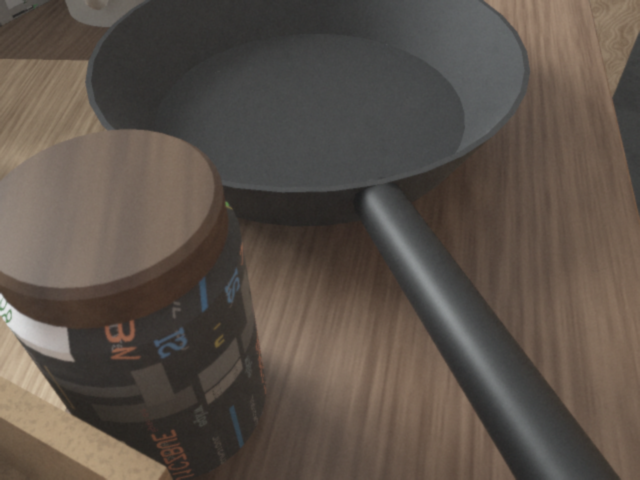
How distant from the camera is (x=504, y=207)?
300mm

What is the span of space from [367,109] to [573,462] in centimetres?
25.4

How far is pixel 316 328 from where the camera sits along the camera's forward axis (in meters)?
0.251

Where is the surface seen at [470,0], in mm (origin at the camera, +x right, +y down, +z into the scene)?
(94, -149, 364)

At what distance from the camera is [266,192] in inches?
9.72

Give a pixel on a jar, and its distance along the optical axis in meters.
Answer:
(135, 294), 0.134 meters

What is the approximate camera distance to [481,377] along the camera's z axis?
16.6 centimetres

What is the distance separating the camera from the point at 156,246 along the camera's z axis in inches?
5.42

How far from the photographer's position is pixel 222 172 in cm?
31.6

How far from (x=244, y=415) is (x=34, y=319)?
0.085m

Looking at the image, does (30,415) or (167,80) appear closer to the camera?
(30,415)

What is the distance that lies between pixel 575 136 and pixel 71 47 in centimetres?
34.6

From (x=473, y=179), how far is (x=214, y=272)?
0.656ft

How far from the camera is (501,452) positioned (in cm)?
15.8

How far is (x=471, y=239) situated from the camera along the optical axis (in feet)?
0.936

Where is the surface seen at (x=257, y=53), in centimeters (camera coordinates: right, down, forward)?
(-4.3, -12.8, 40.1)

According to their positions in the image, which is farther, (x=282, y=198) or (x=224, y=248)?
(x=282, y=198)

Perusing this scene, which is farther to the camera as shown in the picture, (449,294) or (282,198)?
(282,198)
